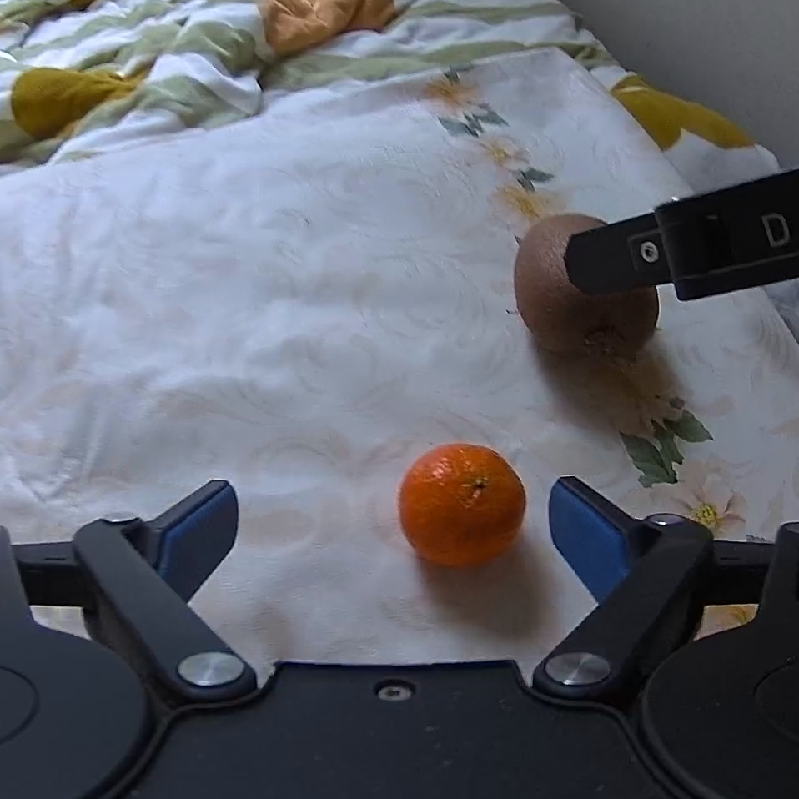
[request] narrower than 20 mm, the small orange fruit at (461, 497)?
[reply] no
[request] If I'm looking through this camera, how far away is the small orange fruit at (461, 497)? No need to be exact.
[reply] about 155 mm
